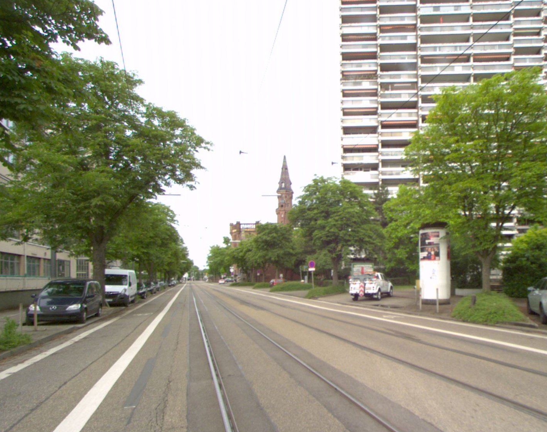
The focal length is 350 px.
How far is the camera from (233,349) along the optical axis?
8.30 metres

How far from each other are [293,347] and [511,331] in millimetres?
6548

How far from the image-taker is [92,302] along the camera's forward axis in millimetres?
16756

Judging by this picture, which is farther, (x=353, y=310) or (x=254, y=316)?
(x=353, y=310)

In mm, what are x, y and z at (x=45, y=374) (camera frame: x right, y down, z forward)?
(-4086, 2978, 7245)

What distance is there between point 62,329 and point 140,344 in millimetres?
6476

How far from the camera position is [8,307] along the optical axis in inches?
838

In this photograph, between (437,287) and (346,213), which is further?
(346,213)

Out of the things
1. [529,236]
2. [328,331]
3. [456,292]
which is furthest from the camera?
[529,236]

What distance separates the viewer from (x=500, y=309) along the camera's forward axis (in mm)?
10018

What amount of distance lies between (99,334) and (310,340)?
729 cm

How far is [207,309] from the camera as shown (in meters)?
20.3

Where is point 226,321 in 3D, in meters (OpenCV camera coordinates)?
(-1.71, 4.07, 13.87)

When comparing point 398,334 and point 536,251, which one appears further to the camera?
point 536,251

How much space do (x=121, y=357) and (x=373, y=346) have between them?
5.60m

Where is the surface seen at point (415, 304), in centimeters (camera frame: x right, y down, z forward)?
(749, 456, 1716)

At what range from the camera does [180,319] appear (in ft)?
50.5

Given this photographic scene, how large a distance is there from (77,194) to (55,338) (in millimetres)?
8634

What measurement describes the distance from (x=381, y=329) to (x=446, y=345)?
10.1 ft

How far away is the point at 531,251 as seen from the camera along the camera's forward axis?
17.1 m

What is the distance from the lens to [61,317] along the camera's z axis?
1469 cm

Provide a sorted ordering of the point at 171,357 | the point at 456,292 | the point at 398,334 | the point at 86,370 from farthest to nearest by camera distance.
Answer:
the point at 456,292, the point at 398,334, the point at 171,357, the point at 86,370

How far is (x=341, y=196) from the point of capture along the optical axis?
30.6 meters
